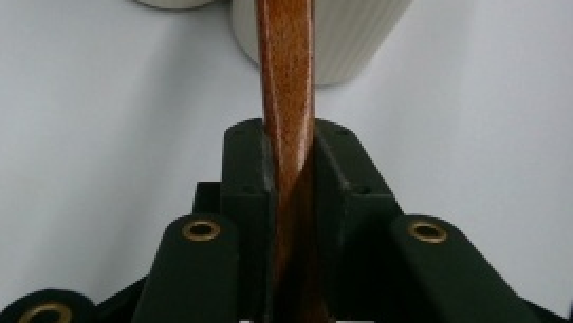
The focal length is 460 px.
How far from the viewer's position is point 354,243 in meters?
0.08

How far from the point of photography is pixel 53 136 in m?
0.21

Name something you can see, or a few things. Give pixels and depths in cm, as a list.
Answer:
- spoon (284,32): 9.3 cm

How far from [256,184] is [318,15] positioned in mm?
130

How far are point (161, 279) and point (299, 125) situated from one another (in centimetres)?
4.7

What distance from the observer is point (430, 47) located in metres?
0.28

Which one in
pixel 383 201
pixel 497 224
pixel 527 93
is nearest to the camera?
pixel 383 201

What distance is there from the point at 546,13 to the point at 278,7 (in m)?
0.29

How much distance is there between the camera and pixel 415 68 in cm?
27.3

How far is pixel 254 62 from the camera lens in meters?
0.25

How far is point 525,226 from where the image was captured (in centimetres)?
24.8

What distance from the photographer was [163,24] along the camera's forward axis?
0.25 meters

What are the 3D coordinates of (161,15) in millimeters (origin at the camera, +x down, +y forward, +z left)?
(-83, 251, 71)

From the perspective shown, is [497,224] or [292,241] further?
[497,224]

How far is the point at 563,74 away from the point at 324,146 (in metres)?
0.26

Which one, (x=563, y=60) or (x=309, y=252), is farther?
(x=563, y=60)

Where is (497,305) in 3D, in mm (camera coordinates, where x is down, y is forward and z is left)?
(18, 60, -26)

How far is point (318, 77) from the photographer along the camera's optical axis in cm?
23.9
